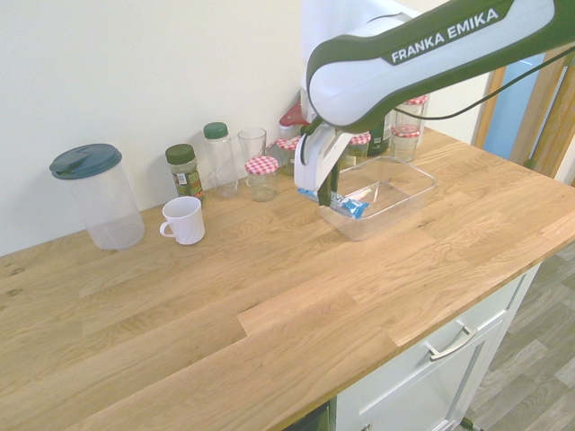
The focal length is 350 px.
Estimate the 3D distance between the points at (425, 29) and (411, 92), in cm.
5.3
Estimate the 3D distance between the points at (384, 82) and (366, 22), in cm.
13.0
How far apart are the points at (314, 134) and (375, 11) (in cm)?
16.0
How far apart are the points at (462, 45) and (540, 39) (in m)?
0.051
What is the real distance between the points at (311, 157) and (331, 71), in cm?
15.3
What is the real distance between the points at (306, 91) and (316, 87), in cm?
13.4
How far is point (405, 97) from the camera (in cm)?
32.6
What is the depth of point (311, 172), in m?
0.496
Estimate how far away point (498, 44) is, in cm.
26.6
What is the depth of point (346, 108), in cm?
35.3
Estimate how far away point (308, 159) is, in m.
0.486
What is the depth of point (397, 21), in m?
0.378
